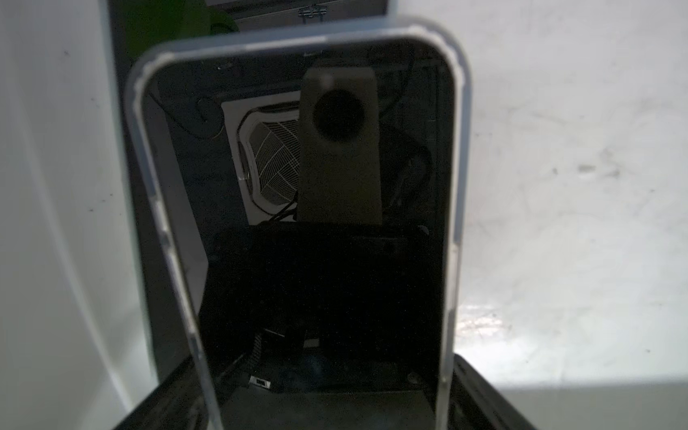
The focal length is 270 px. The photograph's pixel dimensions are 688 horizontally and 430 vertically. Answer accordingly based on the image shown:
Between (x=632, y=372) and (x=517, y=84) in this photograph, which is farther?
(x=632, y=372)

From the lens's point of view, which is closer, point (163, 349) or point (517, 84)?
point (517, 84)

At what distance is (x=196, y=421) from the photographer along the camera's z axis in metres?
0.082

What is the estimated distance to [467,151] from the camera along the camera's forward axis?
78 mm

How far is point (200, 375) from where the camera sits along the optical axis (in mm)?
76

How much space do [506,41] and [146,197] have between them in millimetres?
113

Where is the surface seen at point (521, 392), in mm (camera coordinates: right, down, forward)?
(64, 60, 102)

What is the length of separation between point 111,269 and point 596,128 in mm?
155

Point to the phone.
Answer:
(321, 253)

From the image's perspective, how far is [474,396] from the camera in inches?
3.14

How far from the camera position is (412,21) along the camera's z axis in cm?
7.0

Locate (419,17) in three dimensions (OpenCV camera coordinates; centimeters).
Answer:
(1.9, -4.7, 7.1)

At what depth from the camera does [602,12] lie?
0.235ft

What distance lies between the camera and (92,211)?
0.084m

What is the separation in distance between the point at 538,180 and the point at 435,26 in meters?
0.050

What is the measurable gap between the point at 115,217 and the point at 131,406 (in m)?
0.071

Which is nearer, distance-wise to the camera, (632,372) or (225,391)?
(225,391)

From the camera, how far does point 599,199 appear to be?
0.084m
